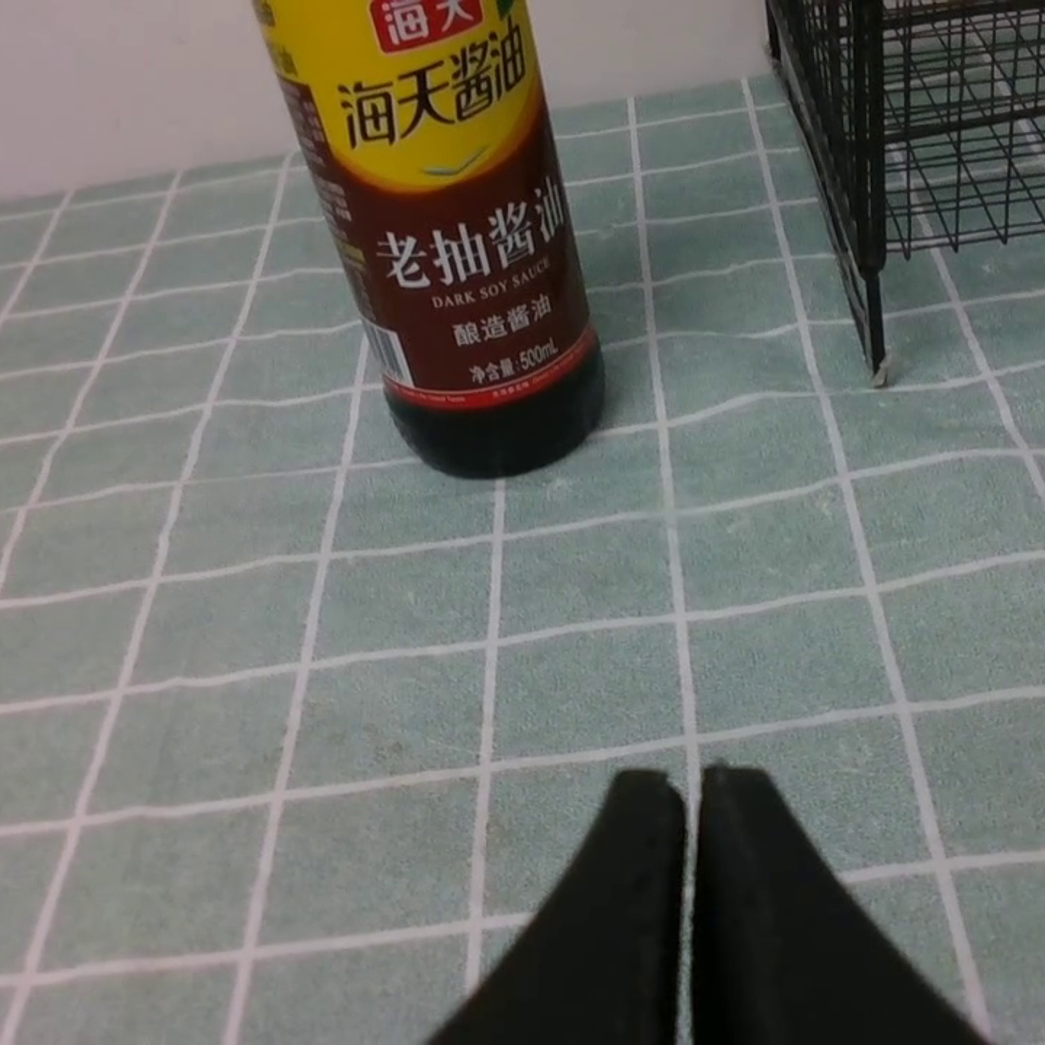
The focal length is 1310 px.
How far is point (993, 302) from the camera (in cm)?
40.4
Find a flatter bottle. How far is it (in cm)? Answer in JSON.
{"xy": [412, 89], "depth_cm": 28.4}
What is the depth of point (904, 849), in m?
0.269
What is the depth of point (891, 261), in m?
0.427
